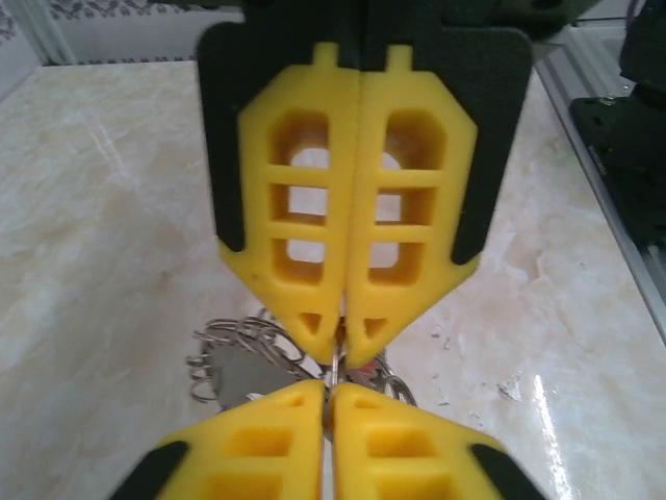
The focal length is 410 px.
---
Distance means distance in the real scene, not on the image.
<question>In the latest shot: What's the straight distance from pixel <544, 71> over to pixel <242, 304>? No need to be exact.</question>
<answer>Approx. 45cm.</answer>
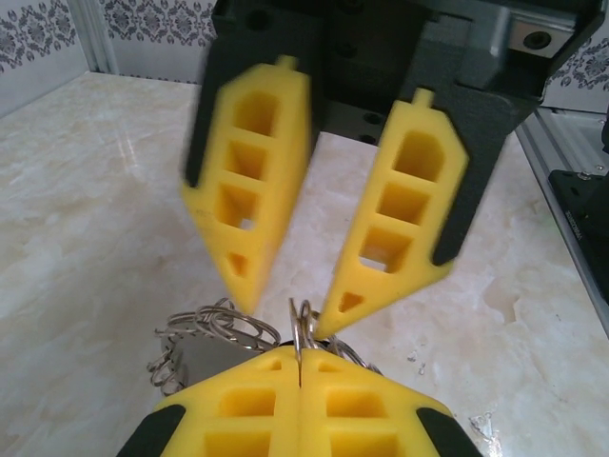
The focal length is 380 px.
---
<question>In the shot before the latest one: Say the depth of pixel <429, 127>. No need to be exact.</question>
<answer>Approx. 7cm.</answer>
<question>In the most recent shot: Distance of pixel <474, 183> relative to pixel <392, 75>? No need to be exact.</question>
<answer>Approx. 4cm.</answer>
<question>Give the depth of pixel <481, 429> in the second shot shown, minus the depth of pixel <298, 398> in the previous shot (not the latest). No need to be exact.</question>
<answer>14cm.</answer>
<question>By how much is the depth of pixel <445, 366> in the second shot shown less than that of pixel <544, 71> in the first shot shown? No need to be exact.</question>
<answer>23cm.</answer>
